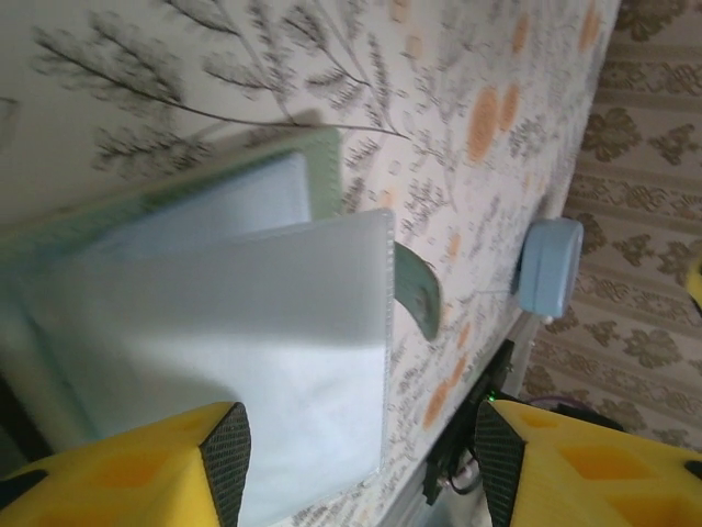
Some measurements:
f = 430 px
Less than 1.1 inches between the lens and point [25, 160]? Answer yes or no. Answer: no
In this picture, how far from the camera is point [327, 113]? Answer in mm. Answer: Approximately 122 millimeters.
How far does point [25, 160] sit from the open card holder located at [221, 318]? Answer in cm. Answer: They're about 5 centimeters apart.
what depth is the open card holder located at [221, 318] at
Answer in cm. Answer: Somewhere near 10 centimeters.
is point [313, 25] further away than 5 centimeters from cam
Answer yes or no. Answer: yes
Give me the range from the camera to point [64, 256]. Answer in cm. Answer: Roughly 7 centimeters from the viewpoint.
